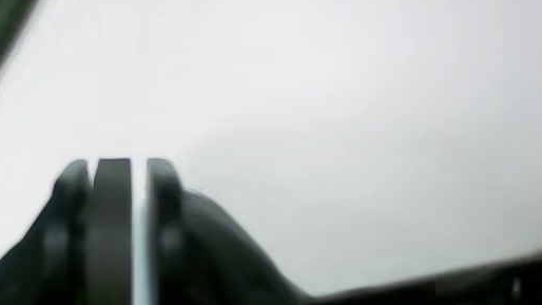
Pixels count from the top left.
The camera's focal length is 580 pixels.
Query: For this image, determine the depth of the point at (x=504, y=58). Use centimetres. Return JSON.
Result: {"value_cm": 11.4}
Query: Can you tell if the point at (x=277, y=185) is more than 16 centimeters away from the camera? Return JSON.
Result: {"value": false}
Query: How far does the camera sit from the point at (x=354, y=119), in centimetres? Return JSON.
Result: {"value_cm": 11.8}
Query: What is the depth value of the point at (x=530, y=240), in centimetres? Return JSON.
Result: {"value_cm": 10.8}
Query: From this vantage point, how far off is the point at (x=99, y=130), in centimetres? Return JSON.
Result: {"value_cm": 13.0}
Query: the depth at the point at (x=389, y=296), in centimetres? Return JSON.
Result: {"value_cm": 11.1}
Query: Find the real distance, not the image one, between the point at (x=354, y=119) and the point at (x=530, y=240). Use centimetres. Return JSON.
Result: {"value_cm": 3.7}
Query: So how far is the point at (x=277, y=185) from the point at (x=390, y=281), in centimetres? Return JSON.
Result: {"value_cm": 2.8}
